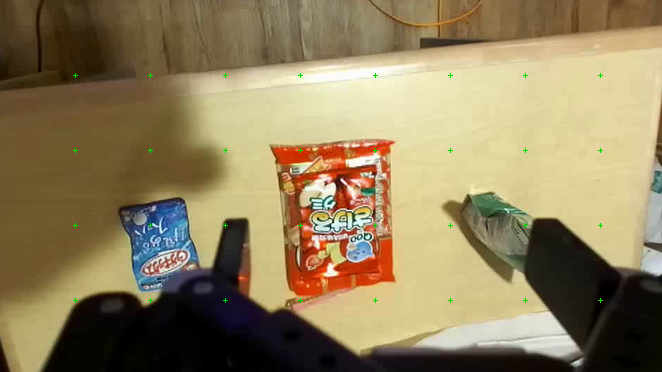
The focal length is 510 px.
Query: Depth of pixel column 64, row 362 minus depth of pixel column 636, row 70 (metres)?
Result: -0.599 meters
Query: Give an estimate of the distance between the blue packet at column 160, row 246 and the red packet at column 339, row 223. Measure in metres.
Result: 0.230 meters
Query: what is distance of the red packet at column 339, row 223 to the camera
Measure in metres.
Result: 0.652 meters
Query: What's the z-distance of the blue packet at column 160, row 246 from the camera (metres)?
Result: 0.642 meters
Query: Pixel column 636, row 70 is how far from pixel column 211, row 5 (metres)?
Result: 0.983 meters
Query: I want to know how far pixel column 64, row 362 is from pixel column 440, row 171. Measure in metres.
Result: 0.623 meters
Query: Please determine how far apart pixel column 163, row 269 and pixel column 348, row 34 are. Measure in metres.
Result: 0.925 meters
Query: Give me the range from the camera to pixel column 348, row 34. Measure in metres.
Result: 1.376 meters
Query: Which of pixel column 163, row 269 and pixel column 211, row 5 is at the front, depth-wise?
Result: pixel column 163, row 269
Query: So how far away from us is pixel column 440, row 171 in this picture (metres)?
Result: 0.680 meters
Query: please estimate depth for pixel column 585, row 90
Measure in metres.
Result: 0.683 meters
